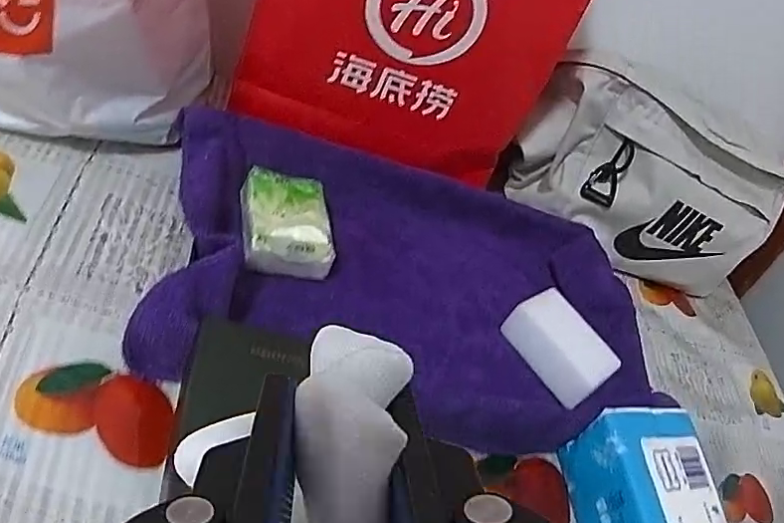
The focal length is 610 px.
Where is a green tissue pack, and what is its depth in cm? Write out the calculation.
Location: (290, 225)
Edge pixels: (242, 224), (330, 224)
Size in the image = 330 - 242 = 88 px
Real size ≈ 5.9 cm
Distance = focal length · real size / size in the image = 610 · 5.9 / 88 = 40.9 cm
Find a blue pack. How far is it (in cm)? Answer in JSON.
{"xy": [653, 474], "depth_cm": 30.2}
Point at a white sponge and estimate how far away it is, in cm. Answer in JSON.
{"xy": [560, 350], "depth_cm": 39.3}
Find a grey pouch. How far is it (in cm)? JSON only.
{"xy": [653, 185], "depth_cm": 49.4}
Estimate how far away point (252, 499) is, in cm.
7.7
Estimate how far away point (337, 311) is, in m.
0.384
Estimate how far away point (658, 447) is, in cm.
31.8
